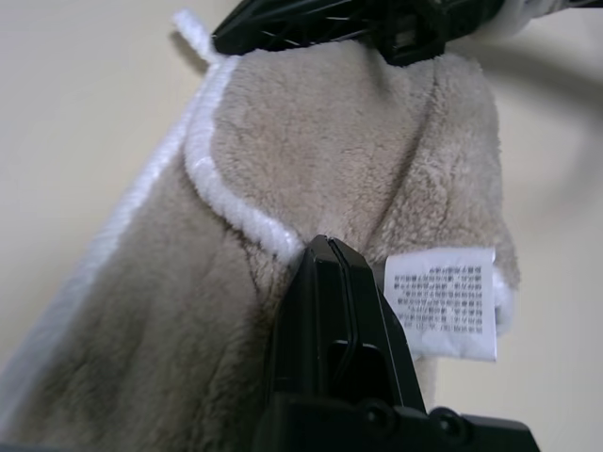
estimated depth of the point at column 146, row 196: 180 millimeters
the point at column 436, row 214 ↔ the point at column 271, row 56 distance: 126 millimeters
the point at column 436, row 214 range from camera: 175 millimeters
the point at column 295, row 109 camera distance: 214 millimeters
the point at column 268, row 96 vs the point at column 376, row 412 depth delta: 130 millimeters
